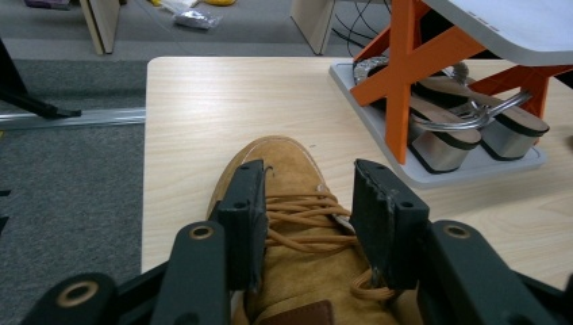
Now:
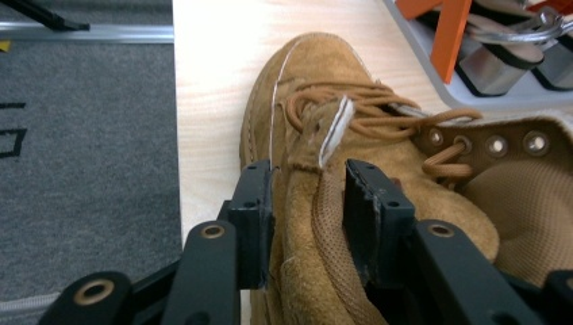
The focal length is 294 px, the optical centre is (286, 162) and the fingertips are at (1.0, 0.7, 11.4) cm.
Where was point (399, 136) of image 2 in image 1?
[336, 248]
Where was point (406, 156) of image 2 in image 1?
[343, 269]
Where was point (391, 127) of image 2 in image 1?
[326, 241]
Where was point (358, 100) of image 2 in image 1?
[299, 213]
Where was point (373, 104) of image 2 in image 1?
[314, 215]
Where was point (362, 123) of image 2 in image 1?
[298, 241]
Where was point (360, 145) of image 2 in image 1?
[301, 259]
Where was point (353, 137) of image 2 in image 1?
[293, 252]
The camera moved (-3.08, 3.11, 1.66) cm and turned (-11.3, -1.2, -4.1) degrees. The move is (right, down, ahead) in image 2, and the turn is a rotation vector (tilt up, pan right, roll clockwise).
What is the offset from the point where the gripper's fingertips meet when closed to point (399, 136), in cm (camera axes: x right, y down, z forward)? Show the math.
Same point in image 1: (336, 248)
Lens distortion: small
With the camera's turn undone = (336, 248) rotated by (11.3, 1.2, 4.1) degrees = (336, 191)
Disparity in x = 336 - 399 = -63 px
Pixels from centre = 336 - 286 = 50 px
Depth = (focal length × move right - pixels from centre × move ahead) / disparity = (294 × (-3.08) - 50 × 1.66) / (-63) = (-905.52 - 83) / (-63) = -988.52 / (-63) = 15.7 cm
Right of the camera = (x - centre x) × depth / focal length = (399 - 286) × 15.7 / 294 = 6.0 cm
Down from the camera = (y - centre y) × depth / focal length = (136 - 162) × 15.7 / 294 = -1.4 cm
From the fingertips = (right, down, depth) - fingertips = (6.0, -1.4, 15.7) - (1.0, 0.7, 11.4) = (5.0, -2.1, 4.3) cm
Between the fingers? no
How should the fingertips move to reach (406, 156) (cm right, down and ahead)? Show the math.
Same point in image 1: (343, 269)
Lens distortion: small
With the camera's turn undone = (343, 269) rotated by (11.3, 1.2, 4.1) degrees = (341, 211)
Disparity in x = 341 - 406 = -65 px
Pixels from centre = 341 - 286 = 55 px
Depth = (focal length × move right - pixels from centre × move ahead) / disparity = (294 × (-3.08) - 55 × 1.66) / (-65) = (-905.52 - 91.3) / (-65) = -996.82 / (-65) = 15.3 cm
Right of the camera = (x - centre x) × depth / focal length = (406 - 286) × 15.3 / 294 = 6.2 cm
Down from the camera = (y - centre y) × depth / focal length = (156 - 162) × 15.3 / 294 = -0.3 cm
From the fingertips = (right, down, depth) - fingertips = (6.2, -0.3, 15.3) - (1.0, 0.7, 11.4) = (5.2, -1.0, 3.9) cm
Between the fingers? no
